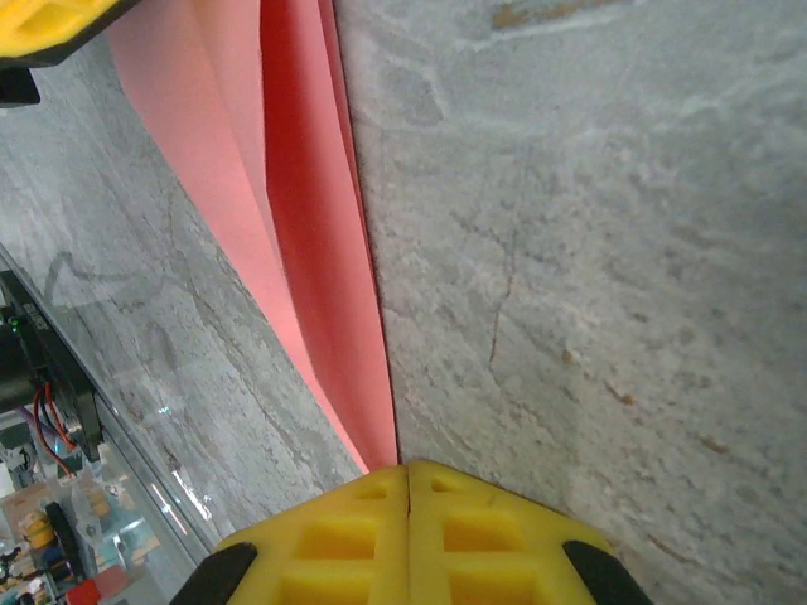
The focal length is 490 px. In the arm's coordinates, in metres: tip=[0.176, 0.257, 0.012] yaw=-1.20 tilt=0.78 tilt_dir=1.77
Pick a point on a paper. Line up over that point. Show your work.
Paper: pixel (315, 253)
Spot straight below the gripper: (417, 484)
Error right in the image ~ -0.019 m
Error up in the image ~ 0.043 m
Image right, in the arm's axes = (cos(yaw), sin(yaw)) = (cos(-1.20), sin(-1.20)) = (0.362, -0.932)
Image up, in the arm's axes = (-sin(yaw), cos(yaw)) = (0.932, 0.362)
Move = error right * image right + error up * image up = -0.019 * (0.362, -0.932) + 0.043 * (0.932, 0.362) = (0.033, 0.033) m
Goal = tip + move = (0.176, 0.257) + (0.033, 0.033) = (0.209, 0.290) m
Distance to move = sqrt(0.033**2 + 0.033**2) = 0.047 m
Lined up already (within 0.02 m)? 0.047 >= 0.02, so no
